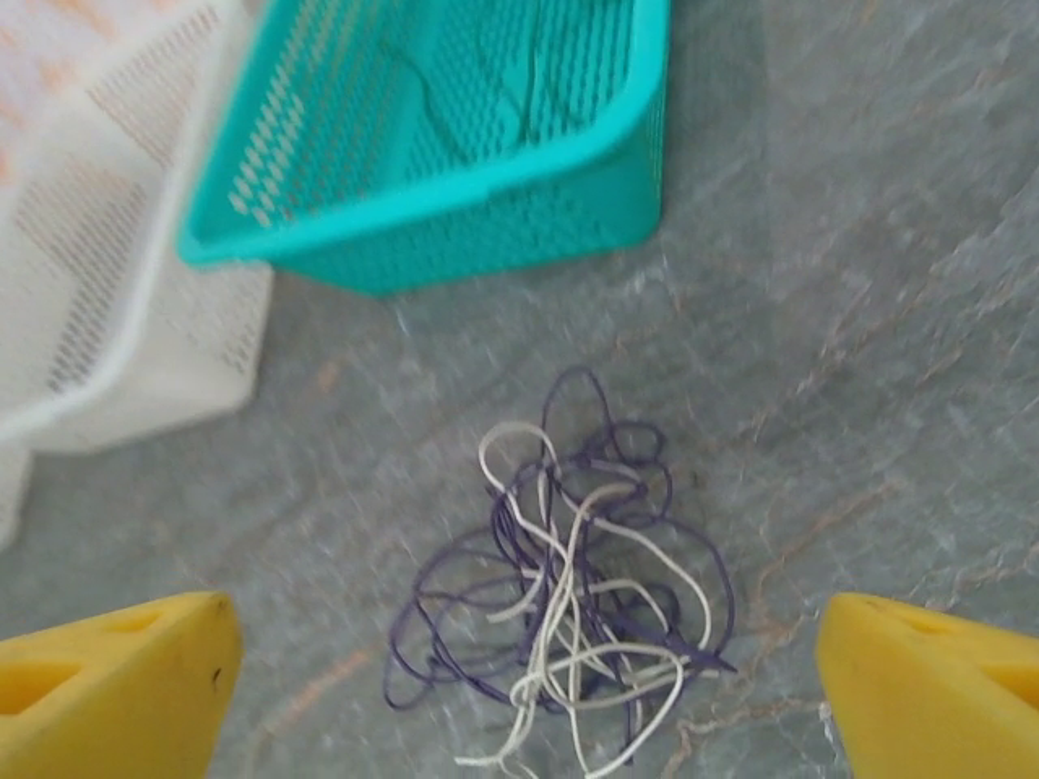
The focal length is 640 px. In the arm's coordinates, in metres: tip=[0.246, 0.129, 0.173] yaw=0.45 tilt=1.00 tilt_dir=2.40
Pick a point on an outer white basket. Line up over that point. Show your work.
Outer white basket: pixel (127, 344)
Where the gripper would land: (762, 657)
Error right in the image ≈ -0.258 m
Error up in the image ≈ 0.144 m
Image right, in the arm's axes = (cos(yaw), sin(yaw)) = (cos(0.45), sin(0.45)) = (0.900, 0.435)
Image up, in the arm's axes = (-sin(yaw), cos(yaw)) = (-0.435, 0.900)
Move = error right × image right + error up × image up = -0.258 × (0.900, 0.435) + 0.144 × (-0.435, 0.900) = (-0.295, 0.017) m
New position = tip + move = (0.246, 0.129) + (-0.295, 0.017) = (-0.049, 0.146) m
Distance to move = √((-0.295)² + 0.017²) = 0.295 m
Lined up before the move (within 0.02 m)? 0.295 ≥ 0.02, so no
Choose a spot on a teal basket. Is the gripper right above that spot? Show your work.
Teal basket: pixel (409, 142)
Where the gripper would land: (762, 657)
Error right in the image ≈ -0.183 m
Error up in the image ≈ 0.330 m
Image right, in the arm's axes = (cos(yaw), sin(yaw)) = (cos(0.45), sin(0.45)) = (0.900, 0.435)
Image up, in the arm's axes = (-sin(yaw), cos(yaw)) = (-0.435, 0.900)
Move = error right × image right + error up × image up = -0.183 × (0.900, 0.435) + 0.330 × (-0.435, 0.900) = (-0.308, 0.217) m
New position = tip + move = (0.246, 0.129) + (-0.308, 0.217) = (-0.062, 0.346) m
Distance to move = √((-0.308)² + 0.217²) = 0.377 m
Lined up (within 0.02 m)? 0.377 ≥ 0.02, so no
